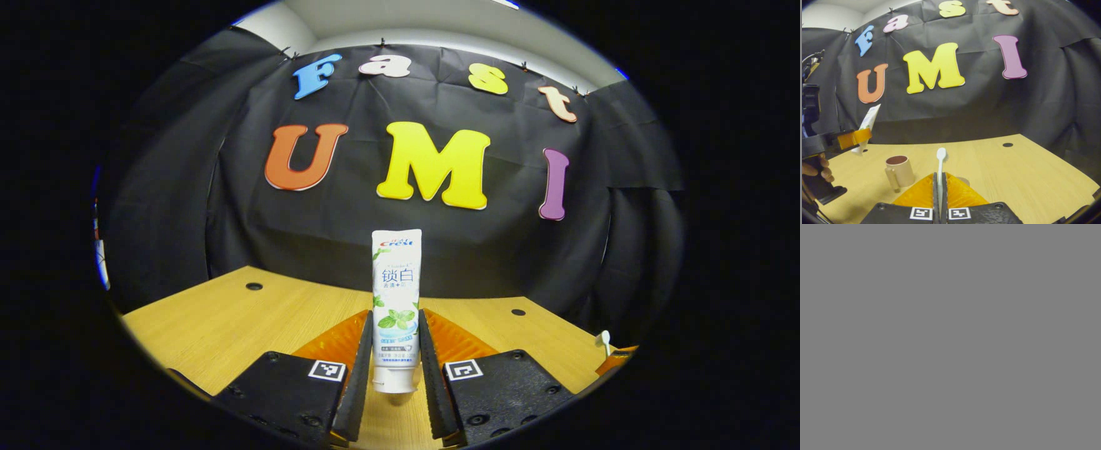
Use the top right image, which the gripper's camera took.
Prompt: The spot at x=906, y=152 and the cup at x=900, y=171: which is further from the camera?
Response: spot at x=906, y=152

Prompt: Which has the larger distance to the camera, the spot at x=1019, y=89 or the spot at x=1000, y=189?
Response: spot at x=1019, y=89

Prompt: Judging by depth only, is the spot at x=876, y=160 nearer to the viewer than the spot at x=944, y=37?
Response: Yes

Prompt: How far does the camera sit from the wooden tabletop at x=1028, y=177? Report lengths in millimetres. Leave out the unit.
Response: 297

Prompt: the depth at the spot at x=837, y=71? Report lengths in millimetres. Leave out the unit.
Response: 807

Prompt: How far is the spot at x=1003, y=115 from me, looking through this camera? Report lengths in millimetres. Leave out the unit.
Response: 696

